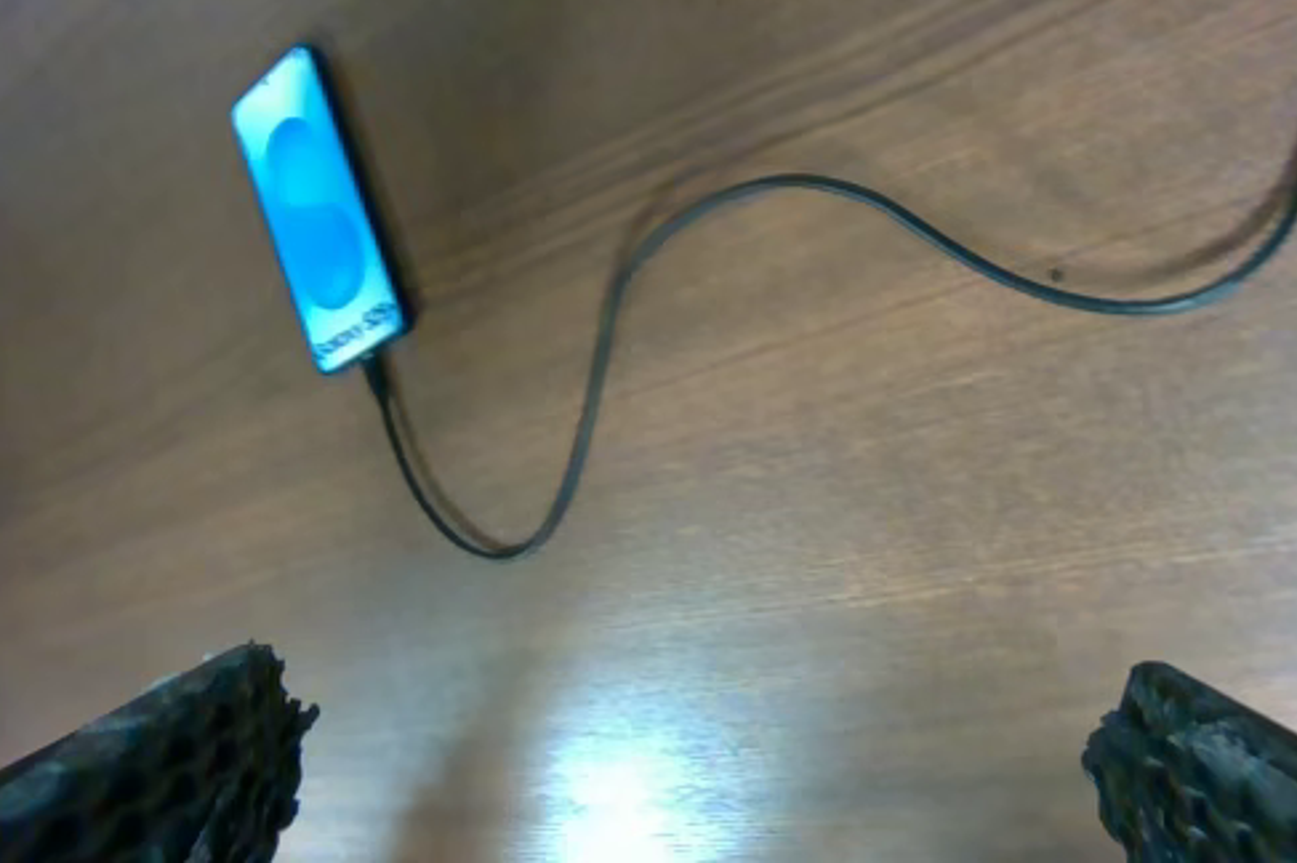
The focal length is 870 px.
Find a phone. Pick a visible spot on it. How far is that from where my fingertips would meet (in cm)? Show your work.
Where the fingertips would meet: pixel (707, 698), depth ≈ 9.5 cm
Phone: pixel (334, 267), depth ≈ 44.6 cm
Forward = object depth - fingertip depth = 44.6 - 9.5 = 35.1 cm
Right of the fingertips ≈ -19.3 cm
Down from the fingertips ≈ -9.3 cm
Straight-line distance = √(forward² + right² + down²) = √(35.1² + (-19.3)² + (-9.3)²) = 41.1 cm
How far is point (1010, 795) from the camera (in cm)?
31.9
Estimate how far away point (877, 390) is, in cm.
32.6
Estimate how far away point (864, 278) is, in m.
0.324
